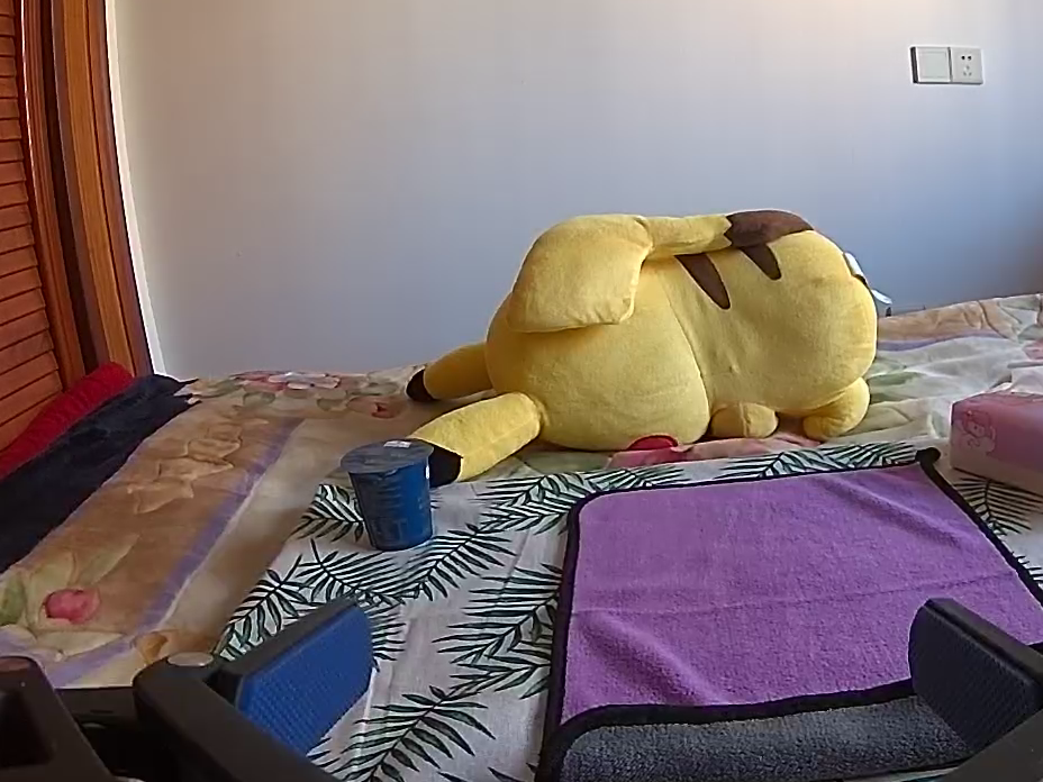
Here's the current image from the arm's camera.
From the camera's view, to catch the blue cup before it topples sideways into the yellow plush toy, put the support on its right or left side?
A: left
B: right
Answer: B
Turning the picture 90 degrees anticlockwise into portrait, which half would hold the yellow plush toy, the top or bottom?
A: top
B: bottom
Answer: A
